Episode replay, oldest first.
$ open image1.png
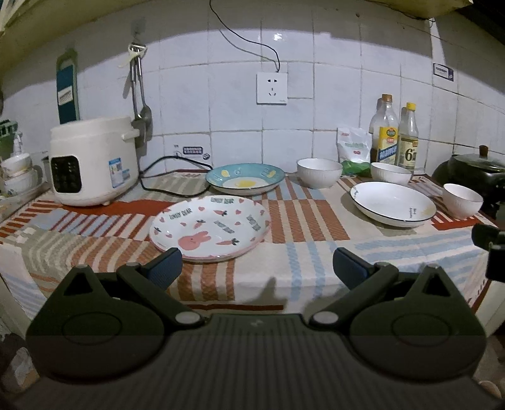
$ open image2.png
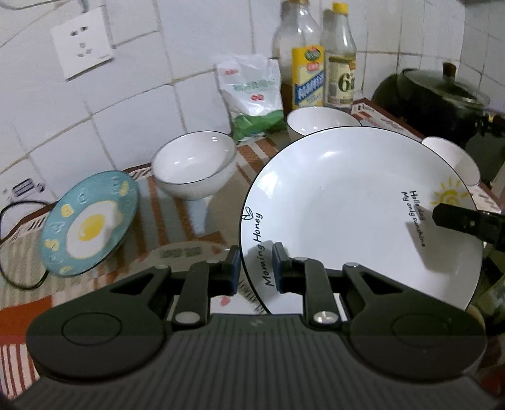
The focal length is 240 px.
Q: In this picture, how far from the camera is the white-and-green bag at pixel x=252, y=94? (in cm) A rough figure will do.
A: 38 cm.
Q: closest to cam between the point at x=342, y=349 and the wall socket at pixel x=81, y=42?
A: The point at x=342, y=349.
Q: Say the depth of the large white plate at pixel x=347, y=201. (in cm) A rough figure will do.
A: 19 cm.
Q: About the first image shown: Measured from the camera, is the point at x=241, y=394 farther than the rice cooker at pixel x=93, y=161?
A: No.
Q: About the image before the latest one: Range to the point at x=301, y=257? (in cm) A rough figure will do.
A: 33 cm.
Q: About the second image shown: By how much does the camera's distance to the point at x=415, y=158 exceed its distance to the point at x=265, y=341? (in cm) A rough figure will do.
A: 14 cm.
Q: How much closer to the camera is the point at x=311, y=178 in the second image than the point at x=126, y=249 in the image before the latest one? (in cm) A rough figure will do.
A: 14 cm.
